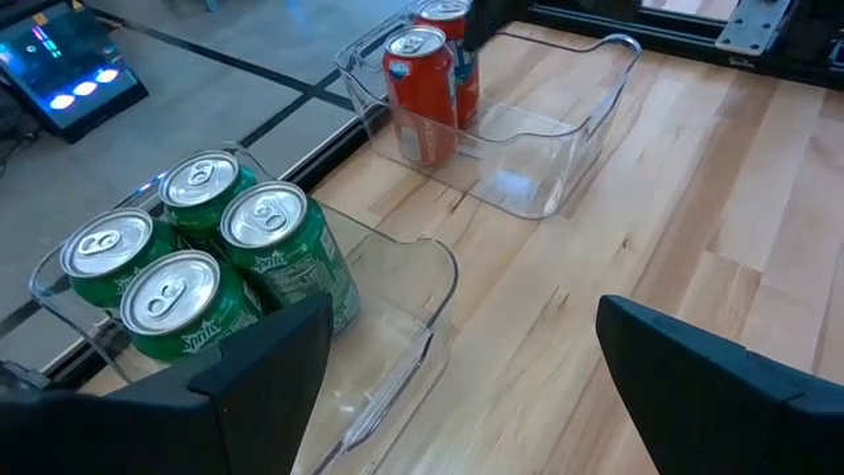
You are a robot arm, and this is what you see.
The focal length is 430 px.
Prompt: To slide the red can at (417,54) toward the green soda can at (121,239), which way should I push it, left or right, from the camera's view?
Response: left

Prompt: Which edge of the image, left or right, should be trimmed inward to remove the green soda can at (121,239) while keeping the red can at (417,54)?
Response: left

